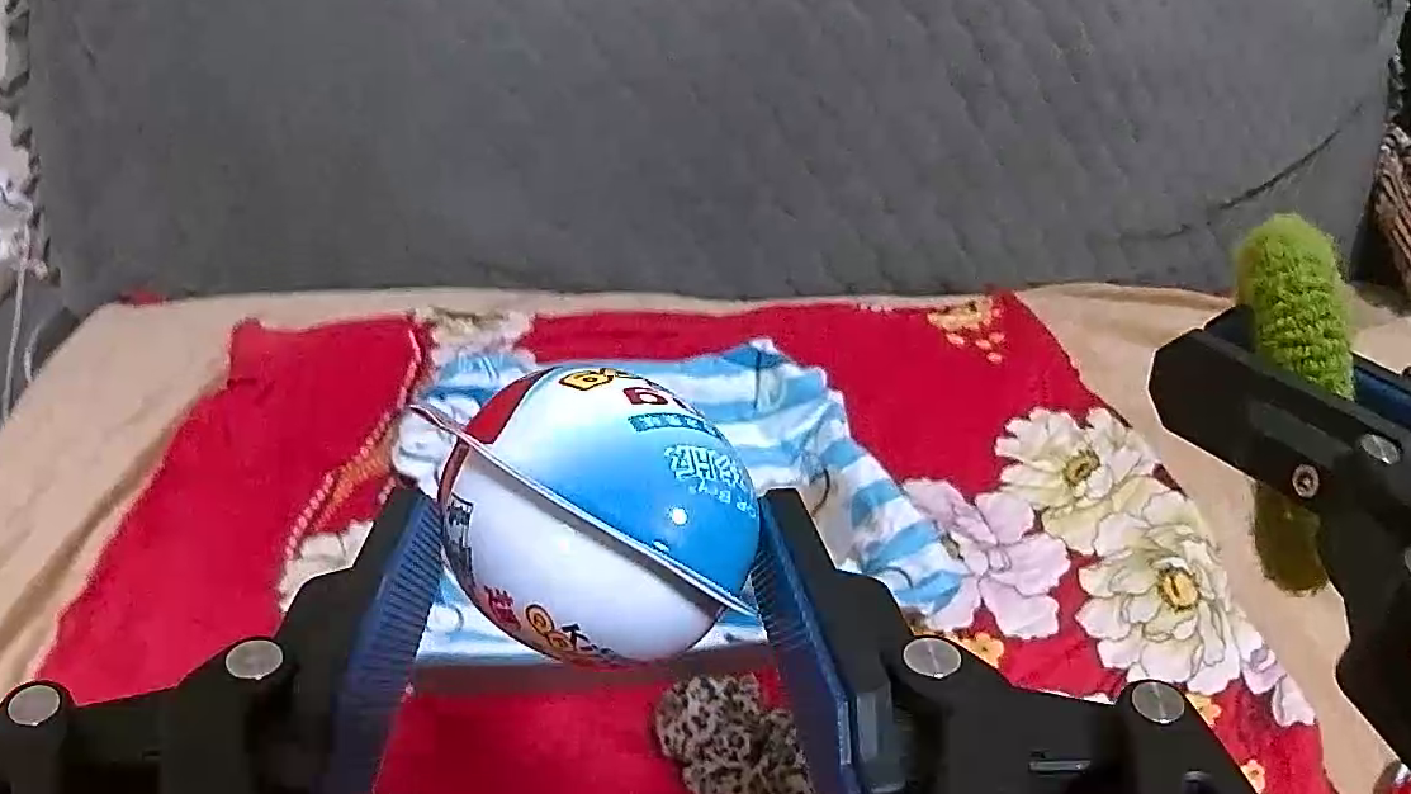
grip width for the blue-and-white toy ball: 0.043 meters
camera range to the blue-and-white toy ball: 0.098 meters
